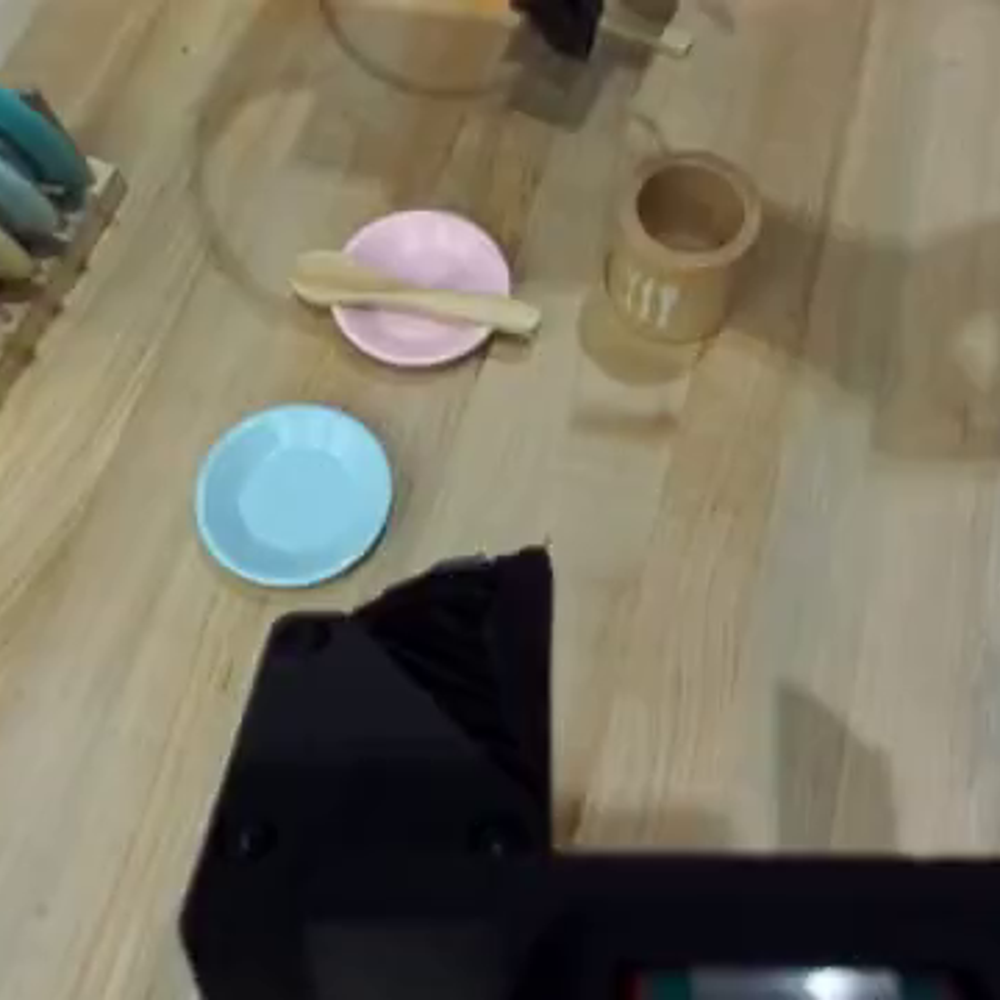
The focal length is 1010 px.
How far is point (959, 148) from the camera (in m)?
0.492
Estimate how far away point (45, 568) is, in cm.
40.7
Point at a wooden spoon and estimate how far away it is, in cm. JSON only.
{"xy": [331, 279], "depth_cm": 43.9}
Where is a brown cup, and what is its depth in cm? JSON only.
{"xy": [690, 209], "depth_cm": 42.9}
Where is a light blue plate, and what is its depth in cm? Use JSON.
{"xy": [295, 473], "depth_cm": 41.9}
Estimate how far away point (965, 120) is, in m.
0.499
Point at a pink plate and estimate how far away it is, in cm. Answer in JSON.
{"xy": [431, 248], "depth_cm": 45.6}
